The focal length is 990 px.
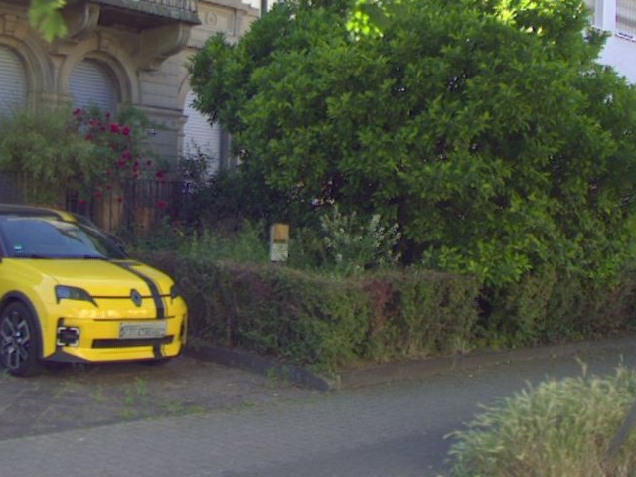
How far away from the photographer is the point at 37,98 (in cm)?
1434

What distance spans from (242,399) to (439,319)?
306 cm

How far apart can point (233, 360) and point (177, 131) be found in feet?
24.3

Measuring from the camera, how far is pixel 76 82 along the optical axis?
15.2 meters

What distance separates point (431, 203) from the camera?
12175mm

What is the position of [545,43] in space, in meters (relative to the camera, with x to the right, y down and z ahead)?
(2.41, -2.05, 11.40)

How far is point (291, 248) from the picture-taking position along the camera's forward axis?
11540mm

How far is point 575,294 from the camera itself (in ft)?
41.2

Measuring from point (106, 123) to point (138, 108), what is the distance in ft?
8.07

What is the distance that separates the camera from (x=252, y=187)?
14768 millimetres

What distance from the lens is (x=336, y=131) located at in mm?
11214

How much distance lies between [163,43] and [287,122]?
509 centimetres

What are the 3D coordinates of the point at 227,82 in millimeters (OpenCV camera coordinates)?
(-1199, -1962, 12952)

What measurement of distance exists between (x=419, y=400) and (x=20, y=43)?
28.6 ft

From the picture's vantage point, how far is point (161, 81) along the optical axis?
1622 cm

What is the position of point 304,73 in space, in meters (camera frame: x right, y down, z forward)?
(-0.18, -1.86, 11.69)

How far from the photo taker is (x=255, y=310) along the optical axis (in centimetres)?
993

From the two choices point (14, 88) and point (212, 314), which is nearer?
point (212, 314)

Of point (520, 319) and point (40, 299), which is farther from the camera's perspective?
point (520, 319)

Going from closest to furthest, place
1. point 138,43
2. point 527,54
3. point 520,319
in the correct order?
1. point 527,54
2. point 520,319
3. point 138,43

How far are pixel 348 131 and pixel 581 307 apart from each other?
3.79 meters

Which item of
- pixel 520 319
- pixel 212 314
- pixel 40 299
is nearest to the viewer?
pixel 40 299

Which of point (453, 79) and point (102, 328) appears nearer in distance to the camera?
point (102, 328)
